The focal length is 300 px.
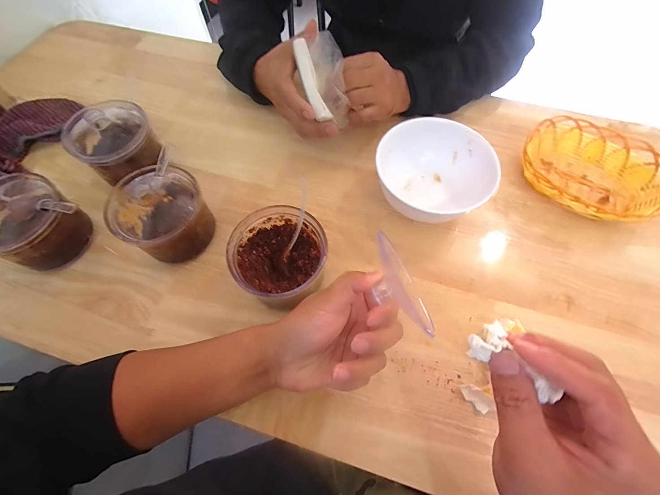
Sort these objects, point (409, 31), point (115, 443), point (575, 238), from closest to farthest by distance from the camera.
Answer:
point (115, 443) → point (575, 238) → point (409, 31)

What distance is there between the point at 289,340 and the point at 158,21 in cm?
114.5

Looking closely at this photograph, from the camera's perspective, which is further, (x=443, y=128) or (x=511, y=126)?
(x=511, y=126)

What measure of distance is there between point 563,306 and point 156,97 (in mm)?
701

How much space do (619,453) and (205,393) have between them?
285mm

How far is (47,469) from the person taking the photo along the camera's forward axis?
23.8 cm

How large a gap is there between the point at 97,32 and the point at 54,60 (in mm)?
103

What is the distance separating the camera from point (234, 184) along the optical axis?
448mm

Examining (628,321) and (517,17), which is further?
(517,17)

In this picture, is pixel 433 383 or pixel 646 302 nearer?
pixel 433 383

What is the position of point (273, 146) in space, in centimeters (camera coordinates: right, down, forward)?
(-9.2, -16.5, 49.4)

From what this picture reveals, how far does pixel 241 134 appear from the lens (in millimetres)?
512

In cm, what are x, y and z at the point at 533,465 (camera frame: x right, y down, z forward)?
(11.5, 12.3, 17.0)

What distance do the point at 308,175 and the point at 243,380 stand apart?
11.83 inches

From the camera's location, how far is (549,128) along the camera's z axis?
17.31 inches

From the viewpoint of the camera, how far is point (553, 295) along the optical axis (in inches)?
14.69

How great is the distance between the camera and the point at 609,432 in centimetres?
16.0

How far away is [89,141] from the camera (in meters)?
0.420

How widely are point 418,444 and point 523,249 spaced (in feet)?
0.910

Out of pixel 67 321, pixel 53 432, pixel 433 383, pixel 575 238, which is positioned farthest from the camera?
pixel 575 238

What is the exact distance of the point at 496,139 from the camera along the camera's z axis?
1.582 feet

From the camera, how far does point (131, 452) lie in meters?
0.288

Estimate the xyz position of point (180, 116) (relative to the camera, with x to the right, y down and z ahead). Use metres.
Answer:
(-0.262, -0.230, 0.530)
